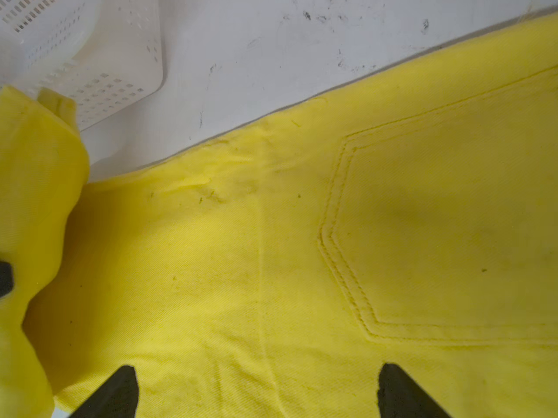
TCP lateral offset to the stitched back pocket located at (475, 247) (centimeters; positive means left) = -12
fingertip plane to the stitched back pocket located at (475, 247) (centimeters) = 7
